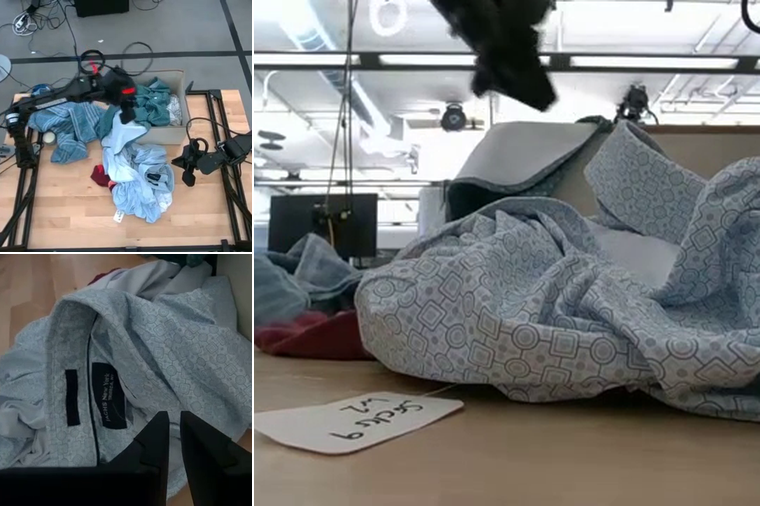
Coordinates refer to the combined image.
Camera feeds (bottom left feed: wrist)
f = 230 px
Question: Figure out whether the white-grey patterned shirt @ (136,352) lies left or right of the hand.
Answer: Left

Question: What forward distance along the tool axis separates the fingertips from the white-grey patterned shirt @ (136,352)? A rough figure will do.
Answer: 7 cm

